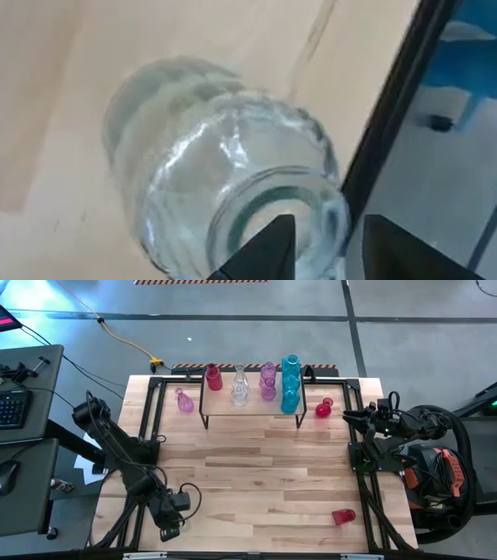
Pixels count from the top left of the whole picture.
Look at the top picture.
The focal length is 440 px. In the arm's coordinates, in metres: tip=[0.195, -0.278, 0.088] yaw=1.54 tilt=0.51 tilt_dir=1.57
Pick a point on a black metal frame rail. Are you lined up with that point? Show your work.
Black metal frame rail: pixel (415, 59)
Where the gripper would land: (207, 137)
Offset right in the image ≈ 0.113 m
Offset up in the image ≈ 0.026 m
Image right, in the arm's axes = (cos(yaw), sin(yaw)) = (cos(1.54), sin(1.54)) = (0.031, 1.000)
Image up, in the arm's axes = (-sin(yaw), cos(yaw)) = (-1.000, 0.031)
Move = offset right × image right + offset up × image up = 0.113 × (0.031, 1.000) + 0.026 × (-1.000, 0.031) = (-0.022, 0.114) m
Goal = tip + move = (0.195, -0.278) + (-0.022, 0.114) = (0.173, -0.164) m
Length of the move = √((-0.022)² + 0.114²) = 0.116 m
Lined up (within 0.02 m)? 0.116 ≥ 0.02, so no
